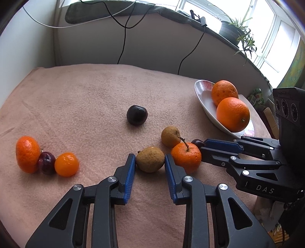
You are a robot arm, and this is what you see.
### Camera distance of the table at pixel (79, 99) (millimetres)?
159 mm

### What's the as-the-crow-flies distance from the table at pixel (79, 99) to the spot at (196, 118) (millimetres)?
201 mm

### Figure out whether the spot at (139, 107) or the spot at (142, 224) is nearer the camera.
the spot at (142, 224)

